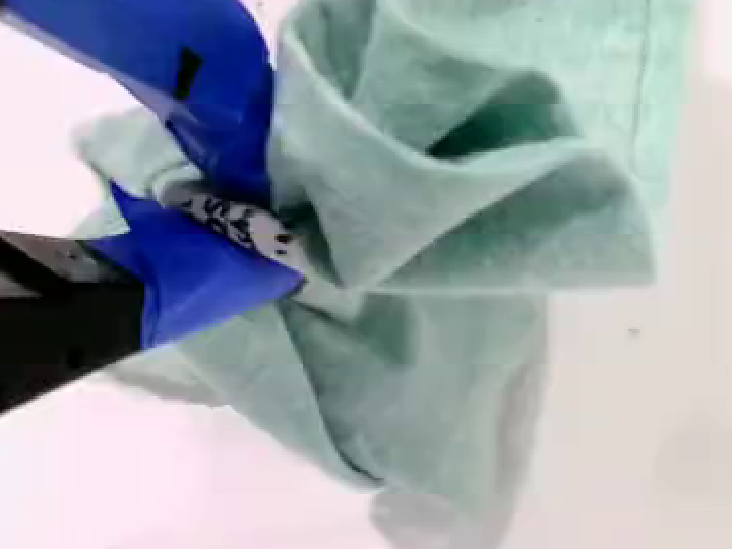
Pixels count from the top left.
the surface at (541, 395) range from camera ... 164 millimeters
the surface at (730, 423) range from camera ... 145 millimeters
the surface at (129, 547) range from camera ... 214 millimeters
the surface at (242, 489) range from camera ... 200 millimeters
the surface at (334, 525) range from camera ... 183 millimeters
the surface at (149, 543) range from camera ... 211 millimeters
